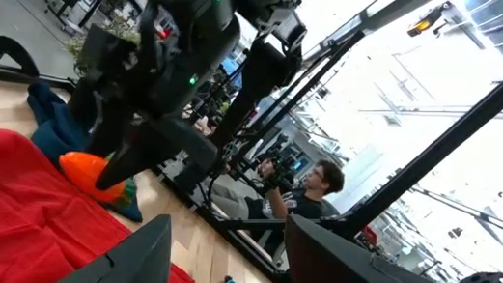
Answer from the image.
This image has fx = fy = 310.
If the image gets a direction arrow showing which way the gripper must move to reach the orange toy fruit at column 82, row 165, does it point left or right?
a) right b) left
b
In photo terms, if a rope tied to the orange toy fruit at column 82, row 165 is pulled rightwards, does the orange toy fruit at column 82, row 165 move toward the centre or away from the centre?
a) toward the centre b) away from the centre
a
If you ran np.flipud on the photo, which side would the red cloth at column 1, row 228 appear on, left or right?
a) right b) left
b
Pushed sideways the short way to the frame's border, which border does the red cloth at column 1, row 228 hit, left or right?
a) left b) right
a
